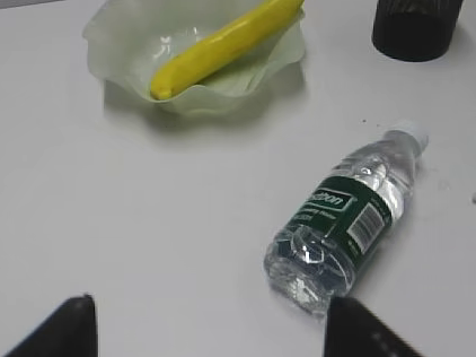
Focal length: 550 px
Sideways move to line up with the bottle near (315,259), please. Give it in cm.
Laterally, the bottle lies away from the gripper tips by 6.7 centimeters to the right.
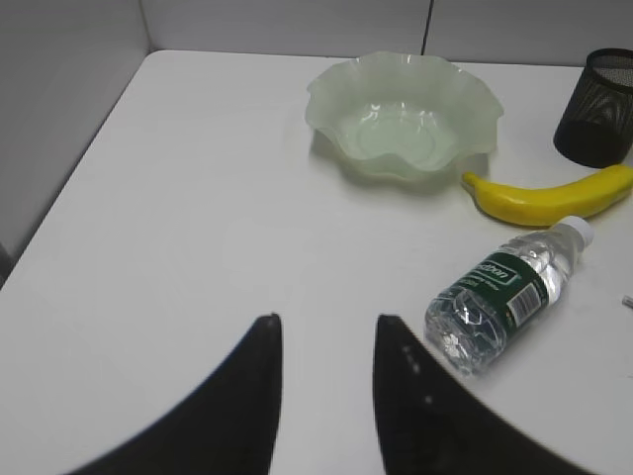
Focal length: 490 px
Sideways move to line up with the banana, please. Give it in cm.
Laterally, the banana lies away from the gripper tips by 25.8 centimeters to the right.
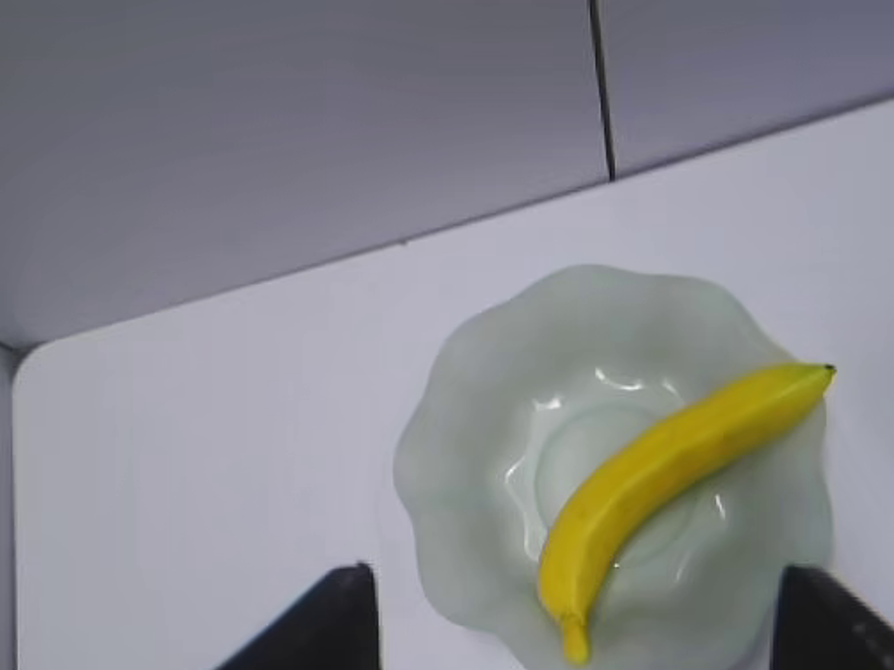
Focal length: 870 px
Sideways move to line up with the banana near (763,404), please. Give it in cm.
Laterally, the banana lies away from the gripper tips by 10.0 centimeters to the right.
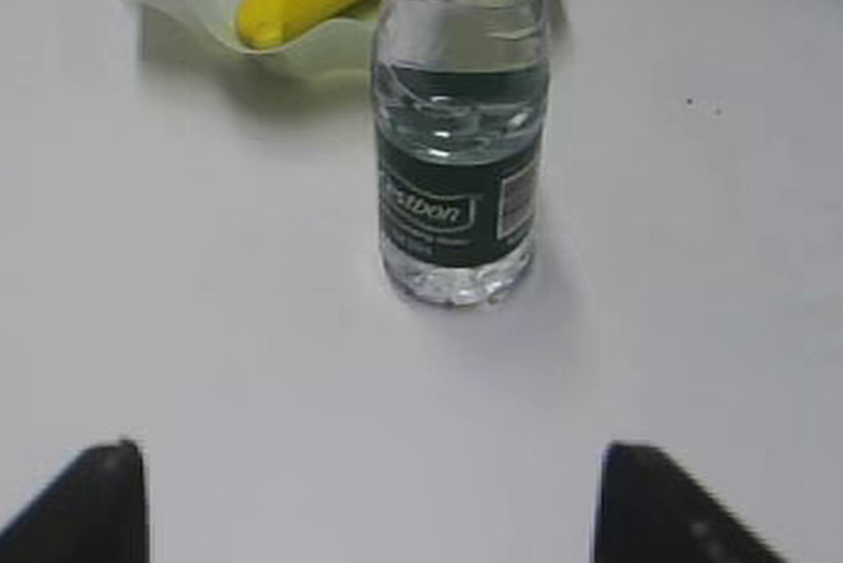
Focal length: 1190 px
Sideways move to line up with the bottle, please. Give it in cm.
Laterally, the bottle lies away from the gripper tips by 3.2 centimeters to the right.
